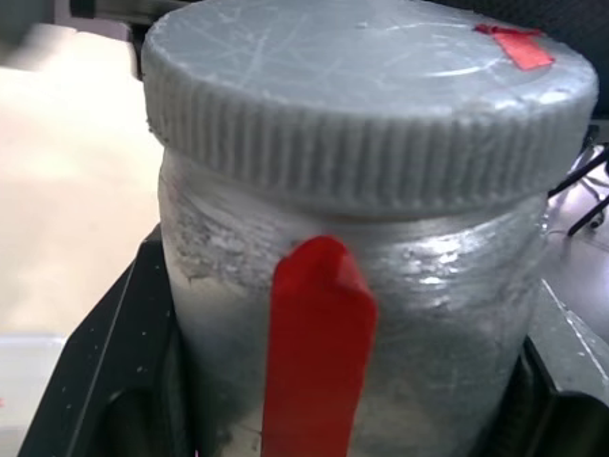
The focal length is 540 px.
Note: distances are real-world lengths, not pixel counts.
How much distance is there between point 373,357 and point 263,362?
1.2cm

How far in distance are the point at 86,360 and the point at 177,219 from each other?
1.9cm

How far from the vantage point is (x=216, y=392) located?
6.4cm

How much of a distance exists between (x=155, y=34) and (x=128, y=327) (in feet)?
0.11

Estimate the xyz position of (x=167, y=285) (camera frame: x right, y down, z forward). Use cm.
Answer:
(-1.8, 0.7, 6.9)

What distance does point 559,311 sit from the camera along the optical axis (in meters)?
0.07

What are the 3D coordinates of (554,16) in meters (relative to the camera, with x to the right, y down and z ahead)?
(0.032, -0.027, 0.068)

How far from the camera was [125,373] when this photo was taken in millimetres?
59

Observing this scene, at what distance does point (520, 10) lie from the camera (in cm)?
7.2

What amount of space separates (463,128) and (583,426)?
0.117 ft

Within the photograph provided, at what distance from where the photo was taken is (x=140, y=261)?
0.07 metres

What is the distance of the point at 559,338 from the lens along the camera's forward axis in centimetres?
6.7

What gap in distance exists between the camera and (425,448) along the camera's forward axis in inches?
2.48

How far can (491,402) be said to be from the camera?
0.212ft

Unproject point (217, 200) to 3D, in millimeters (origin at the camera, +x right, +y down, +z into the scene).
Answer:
(-9, -3, 56)

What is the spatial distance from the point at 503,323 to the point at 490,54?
0.098 ft

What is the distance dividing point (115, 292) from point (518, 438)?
5.2 cm

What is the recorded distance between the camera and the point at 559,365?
0.207ft
